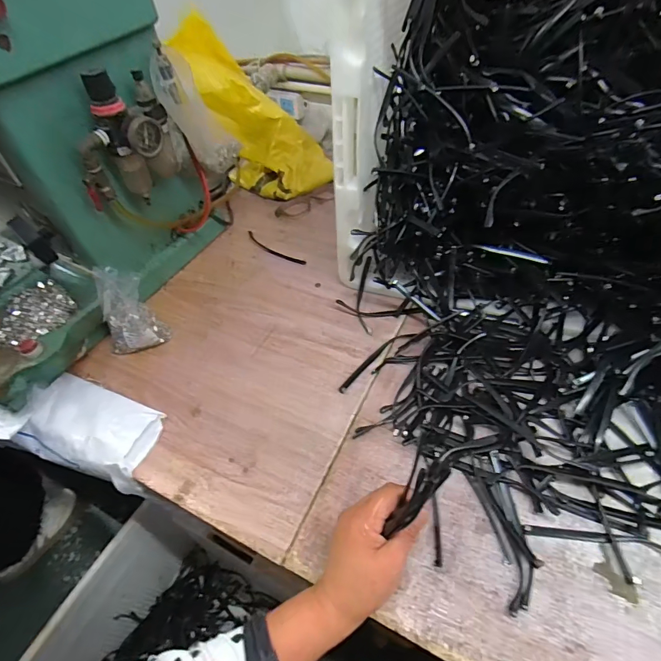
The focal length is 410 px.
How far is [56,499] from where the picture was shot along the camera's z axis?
1129 mm

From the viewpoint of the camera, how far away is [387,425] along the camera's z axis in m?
0.475

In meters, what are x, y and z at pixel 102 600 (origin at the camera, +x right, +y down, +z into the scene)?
(-0.456, 0.541, 0.827)

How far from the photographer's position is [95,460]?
47.3cm

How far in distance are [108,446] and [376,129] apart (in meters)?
0.488

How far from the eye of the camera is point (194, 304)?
0.626m

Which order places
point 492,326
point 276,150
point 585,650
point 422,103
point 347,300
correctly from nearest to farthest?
point 585,650 → point 422,103 → point 492,326 → point 347,300 → point 276,150

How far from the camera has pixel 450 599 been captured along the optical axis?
36.6 centimetres

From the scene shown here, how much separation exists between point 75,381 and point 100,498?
807 millimetres

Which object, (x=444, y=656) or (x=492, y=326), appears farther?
(x=492, y=326)

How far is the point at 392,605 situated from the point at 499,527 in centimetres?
12.6

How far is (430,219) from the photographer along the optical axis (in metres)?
0.502

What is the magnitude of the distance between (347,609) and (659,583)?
0.915 feet

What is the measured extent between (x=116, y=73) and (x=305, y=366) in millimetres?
425

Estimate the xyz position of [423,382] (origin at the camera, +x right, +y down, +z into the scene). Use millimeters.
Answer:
(114, 63, 505)

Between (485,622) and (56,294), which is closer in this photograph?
(485,622)

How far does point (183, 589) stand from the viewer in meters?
1.006

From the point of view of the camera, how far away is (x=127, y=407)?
50.3cm

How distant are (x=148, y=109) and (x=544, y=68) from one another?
17.84 inches

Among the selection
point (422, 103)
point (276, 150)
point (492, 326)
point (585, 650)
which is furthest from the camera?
point (276, 150)

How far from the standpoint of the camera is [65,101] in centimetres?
46.6

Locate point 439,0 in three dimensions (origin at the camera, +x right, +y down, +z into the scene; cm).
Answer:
(11.7, -35.3, 44.0)
